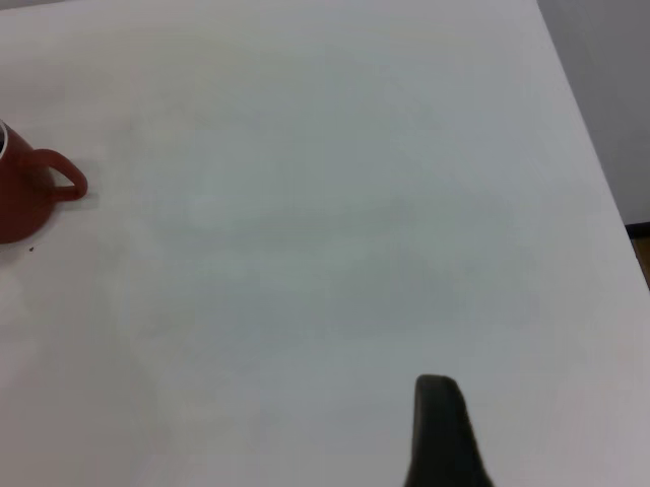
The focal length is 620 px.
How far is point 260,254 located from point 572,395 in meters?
0.279

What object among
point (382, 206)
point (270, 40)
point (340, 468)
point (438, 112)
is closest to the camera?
point (340, 468)

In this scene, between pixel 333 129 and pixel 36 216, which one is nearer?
pixel 36 216

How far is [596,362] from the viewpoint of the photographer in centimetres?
49.2

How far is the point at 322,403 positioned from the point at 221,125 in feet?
0.991

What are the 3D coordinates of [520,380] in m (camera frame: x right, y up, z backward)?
(0.157, -0.104, -0.486)

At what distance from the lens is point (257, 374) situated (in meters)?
0.496

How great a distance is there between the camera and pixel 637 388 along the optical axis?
48.1 centimetres

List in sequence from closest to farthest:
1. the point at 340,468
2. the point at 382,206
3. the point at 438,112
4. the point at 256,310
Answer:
the point at 340,468, the point at 256,310, the point at 382,206, the point at 438,112

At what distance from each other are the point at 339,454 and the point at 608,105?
2.294 ft

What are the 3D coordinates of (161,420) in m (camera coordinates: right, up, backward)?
(-0.122, -0.133, -0.481)

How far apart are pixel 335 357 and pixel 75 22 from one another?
0.497 meters

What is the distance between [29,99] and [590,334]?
23.11 inches

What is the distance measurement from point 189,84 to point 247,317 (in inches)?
10.95

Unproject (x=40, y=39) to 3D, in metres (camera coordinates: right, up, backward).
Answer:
(-0.312, 0.235, -0.697)

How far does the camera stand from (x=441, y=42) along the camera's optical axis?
672 millimetres

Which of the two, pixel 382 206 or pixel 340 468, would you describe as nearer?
pixel 340 468

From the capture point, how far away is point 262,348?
19.96 inches

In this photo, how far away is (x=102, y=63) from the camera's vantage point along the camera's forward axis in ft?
2.213

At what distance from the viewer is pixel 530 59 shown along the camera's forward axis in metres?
0.655

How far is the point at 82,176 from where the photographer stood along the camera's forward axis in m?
0.571

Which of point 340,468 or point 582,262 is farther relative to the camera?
point 582,262

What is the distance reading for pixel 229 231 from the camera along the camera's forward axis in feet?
1.849
